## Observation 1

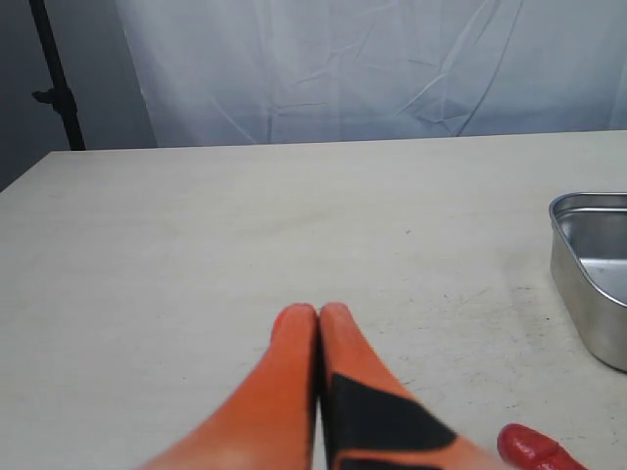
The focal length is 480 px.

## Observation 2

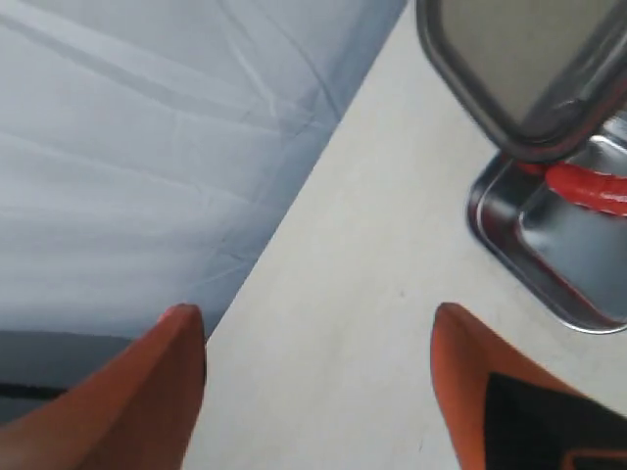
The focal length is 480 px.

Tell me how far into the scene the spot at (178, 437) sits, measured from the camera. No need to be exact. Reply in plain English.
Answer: The camera is 101mm from the spot at (178, 437).
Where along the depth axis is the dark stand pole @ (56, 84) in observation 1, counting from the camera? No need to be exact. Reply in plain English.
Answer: It's roughly 731mm from the lens.
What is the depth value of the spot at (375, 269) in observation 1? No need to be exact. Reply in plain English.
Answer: The camera is 436mm from the spot at (375, 269) in observation 1.
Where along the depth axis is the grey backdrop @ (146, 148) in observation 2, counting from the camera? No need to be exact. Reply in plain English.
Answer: Estimated at 609mm.
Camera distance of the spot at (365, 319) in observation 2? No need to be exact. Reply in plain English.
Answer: 512mm, roughly.
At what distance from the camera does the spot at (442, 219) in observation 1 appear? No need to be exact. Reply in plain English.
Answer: The camera is 500mm from the spot at (442, 219) in observation 1.
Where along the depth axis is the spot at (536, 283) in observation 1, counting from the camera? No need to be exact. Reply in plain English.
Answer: Approximately 408mm.
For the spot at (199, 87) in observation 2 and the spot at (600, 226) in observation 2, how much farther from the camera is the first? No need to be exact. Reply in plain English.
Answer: Looks like 232mm.
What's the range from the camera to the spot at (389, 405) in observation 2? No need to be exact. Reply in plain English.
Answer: The camera is 462mm from the spot at (389, 405) in observation 2.
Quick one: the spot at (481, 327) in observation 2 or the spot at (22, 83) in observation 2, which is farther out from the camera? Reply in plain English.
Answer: The farther one is the spot at (22, 83) in observation 2.
